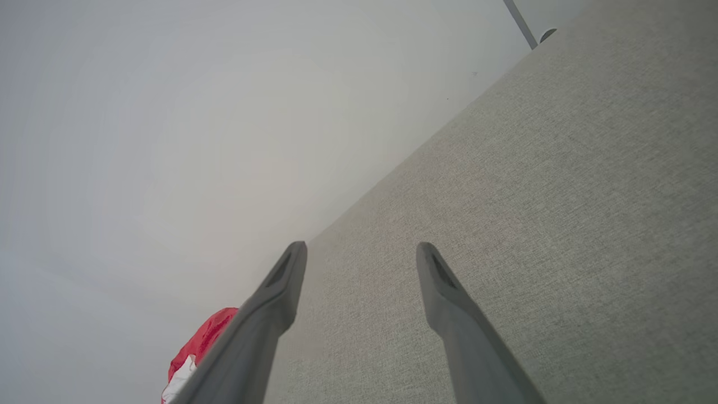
Q1. In the actual world, pixel (349, 314) is how far from pixel (569, 333)?
A1. 18.9 cm

Q2. What's the depth of pixel (72, 348) in this frame?
A2. It's roughly 76.9 cm from the lens.

Q3. Pixel (139, 117) is how far from the camera?
A3. Looks like 56.5 cm.

Q4. Between pixel (51, 155) and pixel (478, 335), which is at greater depth?
A4. Pixel (51, 155) sits farther back.

Q5. Work out how far pixel (72, 348) is from pixel (51, 155).
A5. Best guess: 57.6 cm.

